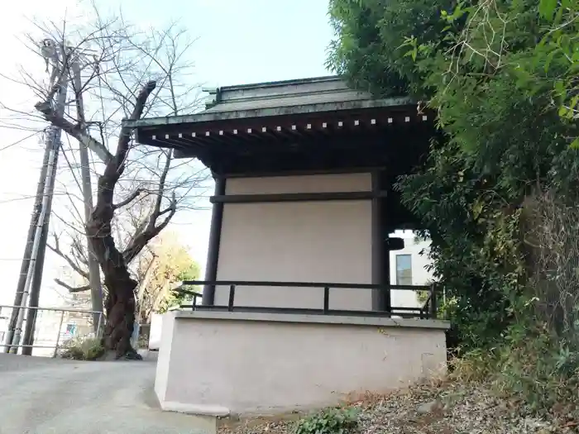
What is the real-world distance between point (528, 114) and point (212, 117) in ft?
11.3

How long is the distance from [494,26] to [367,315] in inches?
125

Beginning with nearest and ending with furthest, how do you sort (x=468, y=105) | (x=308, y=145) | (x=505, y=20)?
(x=505, y=20) → (x=468, y=105) → (x=308, y=145)

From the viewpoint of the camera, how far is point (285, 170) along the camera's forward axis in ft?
20.0

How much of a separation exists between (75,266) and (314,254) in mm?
11152

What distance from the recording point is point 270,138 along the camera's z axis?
5668mm

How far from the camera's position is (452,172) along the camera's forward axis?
15.3 ft

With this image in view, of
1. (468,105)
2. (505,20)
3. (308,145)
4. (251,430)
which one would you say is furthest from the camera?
(308,145)

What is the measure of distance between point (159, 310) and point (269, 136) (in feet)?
44.9

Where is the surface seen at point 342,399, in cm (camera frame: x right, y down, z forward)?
(54, 189, 451)

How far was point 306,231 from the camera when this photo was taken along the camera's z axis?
5.90m

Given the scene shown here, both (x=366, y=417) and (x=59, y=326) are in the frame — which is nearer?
(x=366, y=417)

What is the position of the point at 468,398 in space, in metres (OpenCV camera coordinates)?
(1.50, 1.52, 3.64)

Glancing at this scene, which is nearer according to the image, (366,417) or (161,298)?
(366,417)

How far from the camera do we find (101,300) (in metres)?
10.2

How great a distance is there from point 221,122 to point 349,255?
2333mm

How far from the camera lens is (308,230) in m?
5.90

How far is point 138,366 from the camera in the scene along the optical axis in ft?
25.7

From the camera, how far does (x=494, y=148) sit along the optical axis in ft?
11.9

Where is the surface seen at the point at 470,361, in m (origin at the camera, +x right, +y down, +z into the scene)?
(1.69, 1.35, 4.06)

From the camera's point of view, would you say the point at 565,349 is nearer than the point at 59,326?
Yes

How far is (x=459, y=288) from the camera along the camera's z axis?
4.55 m

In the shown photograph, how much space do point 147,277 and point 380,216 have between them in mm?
13270
